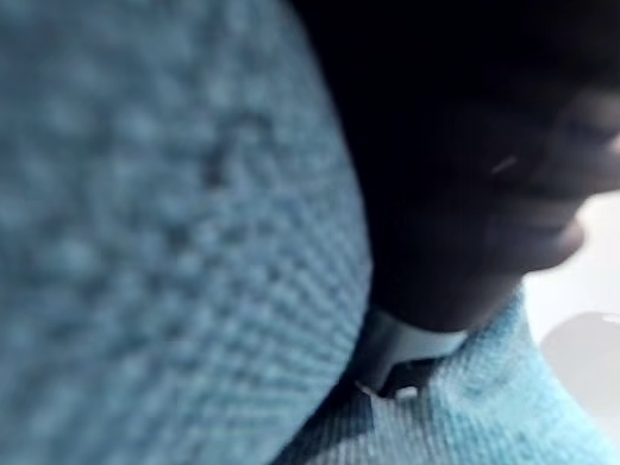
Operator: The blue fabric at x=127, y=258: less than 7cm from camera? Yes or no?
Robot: Yes
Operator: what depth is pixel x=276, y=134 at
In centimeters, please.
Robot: 5.1cm
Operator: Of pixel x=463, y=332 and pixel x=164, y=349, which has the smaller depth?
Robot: Pixel x=164, y=349
